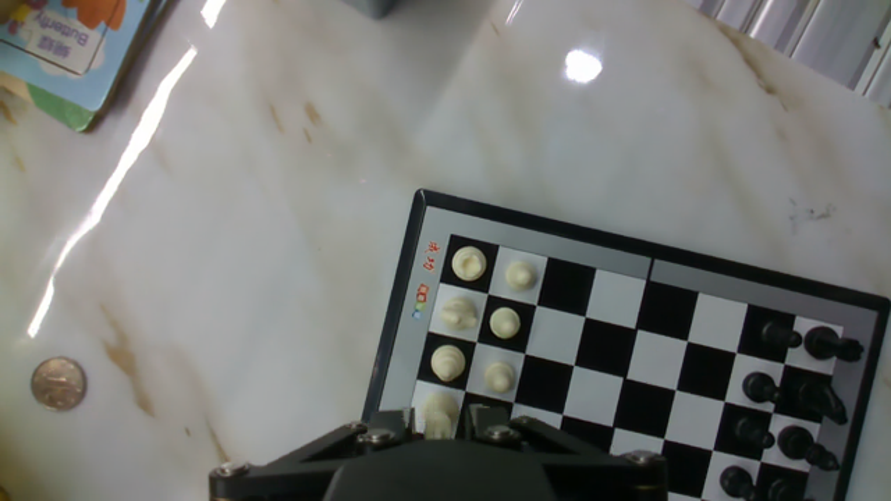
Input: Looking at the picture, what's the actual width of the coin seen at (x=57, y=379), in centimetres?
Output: Probably around 2.6 centimetres.
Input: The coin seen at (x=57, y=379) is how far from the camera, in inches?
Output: Maybe 11.6 inches.
